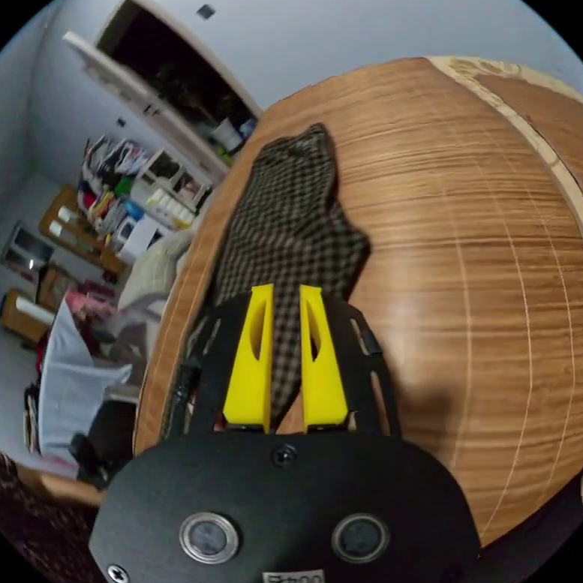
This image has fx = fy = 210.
If I'm looking through this camera, how far away is the spot at pixel (226, 217)? Round it. Say it as you would aloud.

fifty centimetres

Which lies at the greater depth: the spot at pixel (128, 177) or the spot at pixel (455, 303)?

the spot at pixel (128, 177)

Depth estimate for the spot at pixel (117, 175), please. Round it. Say it as you would aloud.

one hundred sixty-six centimetres

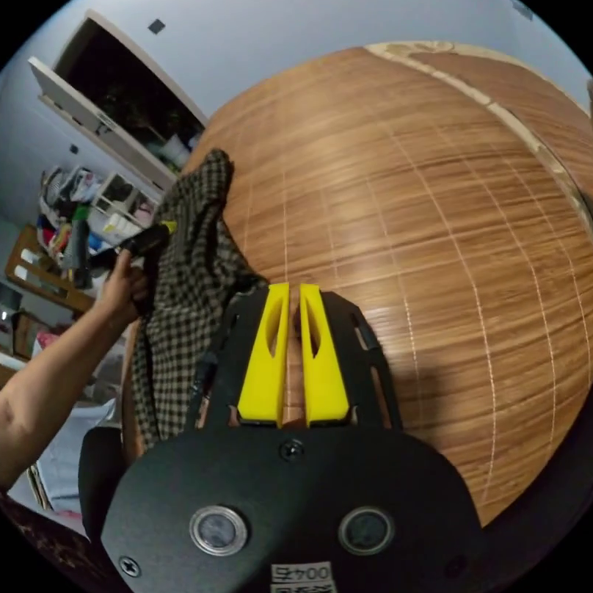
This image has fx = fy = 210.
If I'm looking through this camera, how far away is the spot at pixel (450, 410)? Round it. Say it as you would aloud.

twelve centimetres

Which lies at the greater depth: the spot at pixel (334, 190) or the spot at pixel (328, 460)?

the spot at pixel (334, 190)

Depth estimate for the spot at pixel (297, 136), please. Round it. Say it as you would aloud.

thirty-three centimetres

